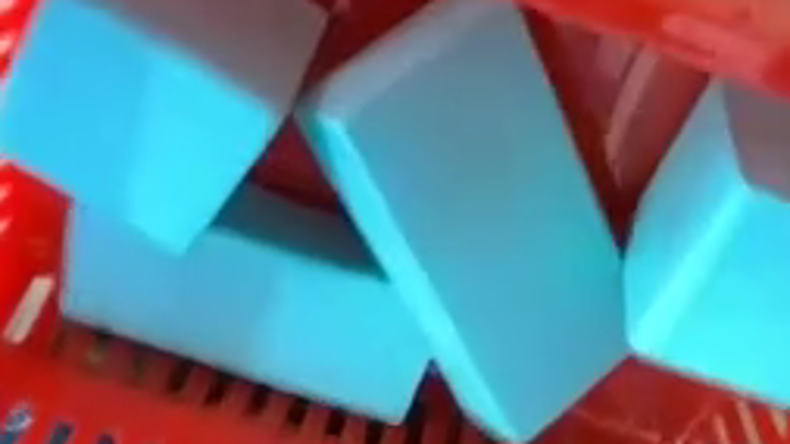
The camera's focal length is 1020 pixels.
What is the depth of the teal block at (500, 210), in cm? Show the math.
True span ≈ 3.0 cm
Opposite edges: (389, 272), (580, 166)
Span in pixels = √((580 - 389)² + (272 - 166)²) = 218 px
Distance from the camera = focal length × true span / span in pixels = 1020 × 3.0 / 218 = 14.0 cm
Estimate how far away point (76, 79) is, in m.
0.122
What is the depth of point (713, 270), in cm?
12.9
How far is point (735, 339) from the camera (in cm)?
13.5
